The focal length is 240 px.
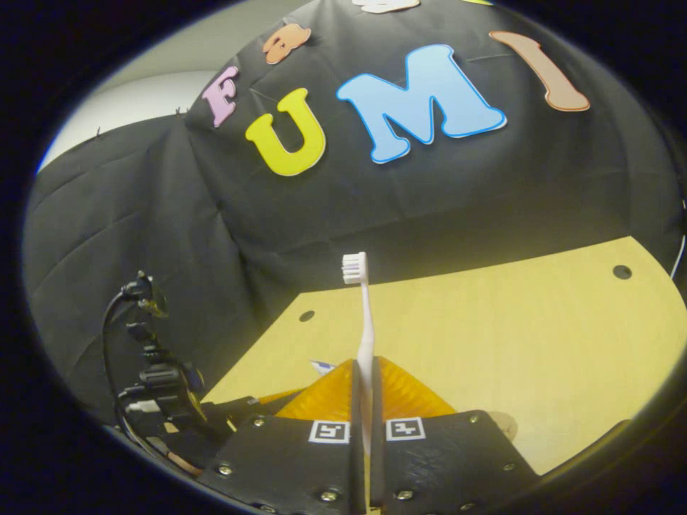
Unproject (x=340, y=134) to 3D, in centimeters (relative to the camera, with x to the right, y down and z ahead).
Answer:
(-1.7, -39.0, 55.6)

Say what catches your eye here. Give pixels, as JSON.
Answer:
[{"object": "toothbrush", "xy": [363, 335]}]

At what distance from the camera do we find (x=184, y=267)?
31.44 inches

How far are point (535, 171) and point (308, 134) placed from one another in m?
0.624

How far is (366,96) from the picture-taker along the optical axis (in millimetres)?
453

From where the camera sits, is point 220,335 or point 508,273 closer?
point 508,273

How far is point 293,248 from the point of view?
88.0 cm

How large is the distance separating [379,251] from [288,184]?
0.399 m

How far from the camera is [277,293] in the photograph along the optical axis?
105.5cm

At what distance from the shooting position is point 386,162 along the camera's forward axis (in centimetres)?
54.1

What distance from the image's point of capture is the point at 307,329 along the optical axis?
61.7cm

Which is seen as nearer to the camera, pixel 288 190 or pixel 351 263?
pixel 351 263

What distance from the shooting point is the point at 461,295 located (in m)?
0.477

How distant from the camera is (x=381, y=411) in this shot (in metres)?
0.077

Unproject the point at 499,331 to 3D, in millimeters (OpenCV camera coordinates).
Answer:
(280, 152, 325)

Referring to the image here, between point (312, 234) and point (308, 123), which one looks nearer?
point (308, 123)

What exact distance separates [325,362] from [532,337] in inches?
16.56

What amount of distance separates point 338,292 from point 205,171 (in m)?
0.881
